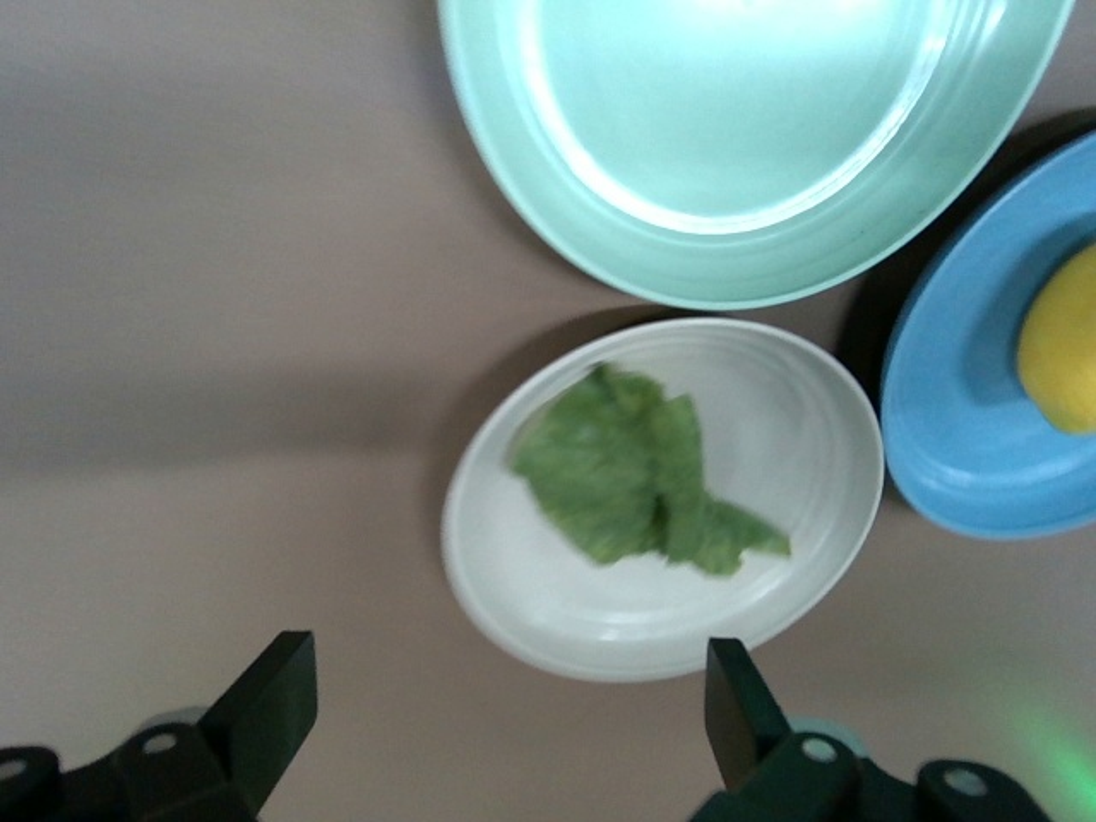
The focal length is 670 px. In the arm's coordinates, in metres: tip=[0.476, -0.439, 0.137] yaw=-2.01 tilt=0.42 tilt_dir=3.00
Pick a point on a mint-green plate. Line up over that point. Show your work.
Mint-green plate: pixel (709, 153)
Where the gripper would land: (487, 437)
Gap right in the picture ≈ 0.087 m
Gap up in the picture ≈ 0.103 m
Picture right, in the arm's axes = (cos(yaw), sin(yaw)) = (cos(-2.01), sin(-2.01)) = (-0.425, -0.905)
Picture up, in the arm's axes = (-sin(yaw), cos(yaw)) = (0.905, -0.425)
Move = gap right · picture right + gap up · picture up = 0.087 · (-0.425, -0.905) + 0.103 · (0.905, -0.425) = (0.056, -0.123) m
Goal = tip + move = (0.476, -0.439) + (0.056, -0.123) = (0.532, -0.562) m
Distance to move = √(0.056² + (-0.123)²) = 0.135 m
Lined up already (within 0.02 m)? 0.135 ≥ 0.02, so no
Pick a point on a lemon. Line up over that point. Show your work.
Lemon: pixel (1055, 350)
Where the gripper would land: (487, 437)
Gap right in the picture ≈ 0.235 m
Gap up in the picture ≈ 0.024 m
Picture right, in the arm's axes = (cos(yaw), sin(yaw)) = (cos(-2.01), sin(-2.01)) = (-0.425, -0.905)
Picture up, in the arm's axes = (-sin(yaw), cos(yaw)) = (0.905, -0.425)
Move = gap right · picture right + gap up · picture up = 0.235 · (-0.425, -0.905) + 0.024 · (0.905, -0.425) = (-0.078, -0.223) m
Goal = tip + move = (0.476, -0.439) + (-0.078, -0.223) = (0.398, -0.662) m
Distance to move = √((-0.078)² + (-0.223)²) = 0.236 m
Lined up already (within 0.02 m)? 0.236 ≥ 0.02, so no
